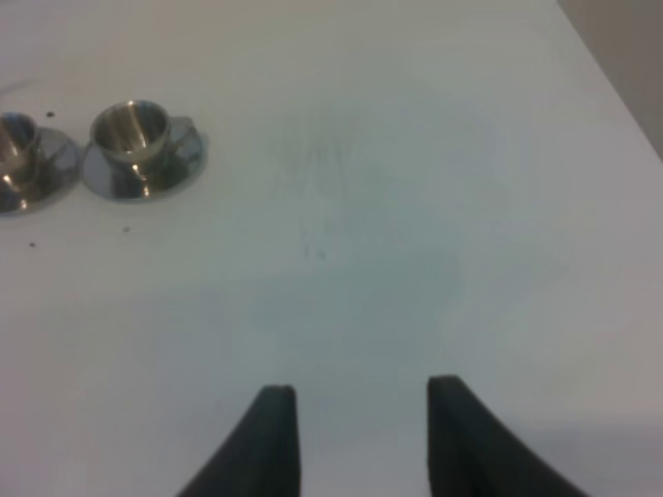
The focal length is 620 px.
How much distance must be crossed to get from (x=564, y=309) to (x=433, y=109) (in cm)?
20.9

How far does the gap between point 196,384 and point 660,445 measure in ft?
0.861

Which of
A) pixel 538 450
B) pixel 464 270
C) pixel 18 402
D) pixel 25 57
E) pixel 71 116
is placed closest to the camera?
pixel 538 450

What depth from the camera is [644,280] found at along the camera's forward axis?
40.8 cm

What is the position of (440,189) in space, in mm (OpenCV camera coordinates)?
(83, -47, 465)

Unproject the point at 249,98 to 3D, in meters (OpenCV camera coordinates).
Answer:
(-0.070, -0.134, 0.543)

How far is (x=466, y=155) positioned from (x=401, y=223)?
0.285ft

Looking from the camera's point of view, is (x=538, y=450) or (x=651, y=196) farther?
(x=651, y=196)

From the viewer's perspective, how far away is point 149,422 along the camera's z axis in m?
0.362

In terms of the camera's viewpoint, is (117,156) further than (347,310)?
Yes

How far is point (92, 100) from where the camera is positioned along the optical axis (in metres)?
0.551

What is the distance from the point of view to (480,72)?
550mm

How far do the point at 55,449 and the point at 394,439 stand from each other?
191mm

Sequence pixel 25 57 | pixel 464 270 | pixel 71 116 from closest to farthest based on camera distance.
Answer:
pixel 464 270
pixel 71 116
pixel 25 57

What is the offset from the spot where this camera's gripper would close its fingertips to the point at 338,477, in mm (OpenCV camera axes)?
(0, 90, 218)

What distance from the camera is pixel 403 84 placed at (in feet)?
1.789

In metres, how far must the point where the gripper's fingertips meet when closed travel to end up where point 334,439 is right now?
0.242

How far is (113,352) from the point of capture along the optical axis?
392 mm

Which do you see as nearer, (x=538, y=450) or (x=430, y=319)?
(x=538, y=450)

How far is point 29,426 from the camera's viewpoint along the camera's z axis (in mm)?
365

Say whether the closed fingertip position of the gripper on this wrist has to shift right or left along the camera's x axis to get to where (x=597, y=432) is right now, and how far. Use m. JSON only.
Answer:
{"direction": "right", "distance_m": 0.143}

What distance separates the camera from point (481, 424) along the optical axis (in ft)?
0.319

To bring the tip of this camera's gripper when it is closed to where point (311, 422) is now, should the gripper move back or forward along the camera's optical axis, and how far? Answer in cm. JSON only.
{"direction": "forward", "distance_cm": 23.7}

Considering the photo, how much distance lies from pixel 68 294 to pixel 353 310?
192 mm

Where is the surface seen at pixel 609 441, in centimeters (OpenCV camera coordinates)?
(15.3, 10.3, 34.3)

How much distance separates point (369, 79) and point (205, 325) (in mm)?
276

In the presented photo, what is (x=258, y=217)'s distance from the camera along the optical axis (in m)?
0.456
